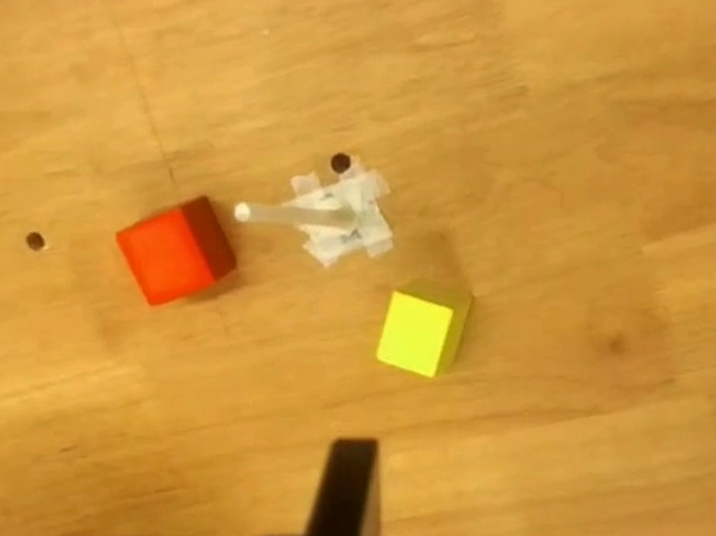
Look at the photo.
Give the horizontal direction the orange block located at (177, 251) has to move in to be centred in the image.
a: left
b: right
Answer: b
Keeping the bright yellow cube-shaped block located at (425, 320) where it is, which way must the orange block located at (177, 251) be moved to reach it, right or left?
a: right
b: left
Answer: a
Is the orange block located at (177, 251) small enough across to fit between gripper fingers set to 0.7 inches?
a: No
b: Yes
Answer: a
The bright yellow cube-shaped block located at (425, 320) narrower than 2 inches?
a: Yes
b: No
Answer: a
